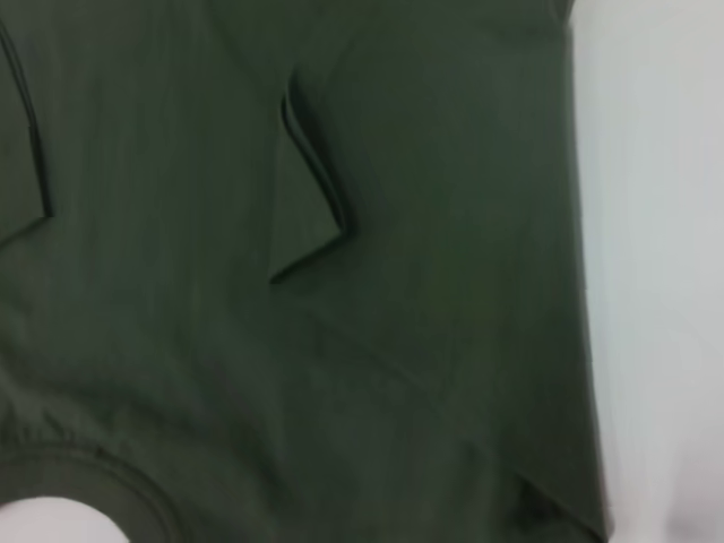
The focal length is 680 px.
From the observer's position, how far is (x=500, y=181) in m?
0.259

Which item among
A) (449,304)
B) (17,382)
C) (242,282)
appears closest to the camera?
(449,304)

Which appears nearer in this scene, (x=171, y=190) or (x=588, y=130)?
(x=588, y=130)

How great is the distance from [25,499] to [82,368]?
3.07 inches

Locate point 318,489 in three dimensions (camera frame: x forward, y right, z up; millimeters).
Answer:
(275, -20, -86)

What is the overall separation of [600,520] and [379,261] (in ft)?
0.404

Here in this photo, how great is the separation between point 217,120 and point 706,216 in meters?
0.222

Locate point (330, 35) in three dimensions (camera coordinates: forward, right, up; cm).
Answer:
(31.1, -1.7, 10.8)

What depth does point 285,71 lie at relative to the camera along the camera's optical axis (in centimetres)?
32.1

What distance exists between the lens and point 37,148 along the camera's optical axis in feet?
1.319

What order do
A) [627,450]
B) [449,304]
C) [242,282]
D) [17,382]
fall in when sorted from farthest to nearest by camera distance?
[17,382] > [242,282] > [449,304] > [627,450]

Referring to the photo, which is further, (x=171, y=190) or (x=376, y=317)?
(x=171, y=190)

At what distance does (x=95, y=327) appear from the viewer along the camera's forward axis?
353mm

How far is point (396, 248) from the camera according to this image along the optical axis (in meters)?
0.276

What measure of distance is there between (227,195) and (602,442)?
0.197 m

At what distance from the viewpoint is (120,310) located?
346 millimetres

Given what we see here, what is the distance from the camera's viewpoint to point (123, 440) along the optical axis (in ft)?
1.073

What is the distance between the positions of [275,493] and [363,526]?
0.042m

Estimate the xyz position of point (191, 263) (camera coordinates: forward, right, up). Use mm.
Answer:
(329, -85, 5)

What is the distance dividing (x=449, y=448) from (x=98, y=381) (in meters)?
0.187

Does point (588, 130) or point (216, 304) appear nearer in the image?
point (588, 130)

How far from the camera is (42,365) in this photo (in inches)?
14.36

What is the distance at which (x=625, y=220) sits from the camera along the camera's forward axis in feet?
0.785
